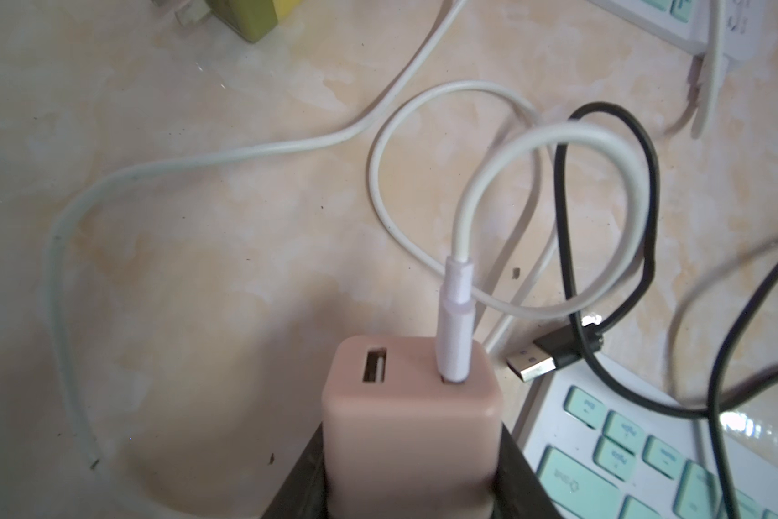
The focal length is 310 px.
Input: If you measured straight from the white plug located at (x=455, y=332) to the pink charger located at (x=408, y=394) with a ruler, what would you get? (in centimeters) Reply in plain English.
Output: Straight-line distance, the white plug located at (x=455, y=332) to the pink charger located at (x=408, y=394): 1.5 centimeters.
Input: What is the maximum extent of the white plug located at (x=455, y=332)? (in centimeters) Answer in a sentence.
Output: The overall length of the white plug located at (x=455, y=332) works out to 2.4 centimeters.
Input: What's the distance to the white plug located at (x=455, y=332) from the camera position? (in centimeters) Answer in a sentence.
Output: In this image, the depth of the white plug located at (x=455, y=332) is roughly 6.1 centimeters.
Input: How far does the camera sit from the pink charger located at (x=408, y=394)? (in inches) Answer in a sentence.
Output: From where the picture was taken, the pink charger located at (x=408, y=394) is about 2.4 inches away.
